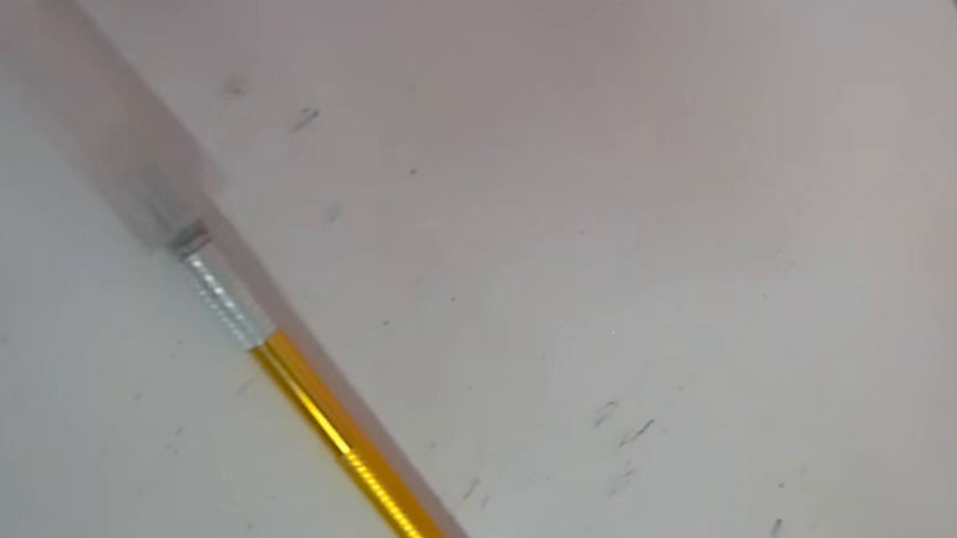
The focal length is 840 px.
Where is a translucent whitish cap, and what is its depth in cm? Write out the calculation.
Pixel: (116, 127)
Edges: (62, 142), (142, 77)
Size in pixels = √((142 − 62)² + (142 − 77)²) = 103 px
Actual size ≈ 1.7 cm
Depth = focal length × actual size / size in pixels = 840 × 1.7 / 103 = 13.9 cm
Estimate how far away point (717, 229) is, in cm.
22.5
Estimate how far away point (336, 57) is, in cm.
16.9
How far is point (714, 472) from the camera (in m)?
0.23
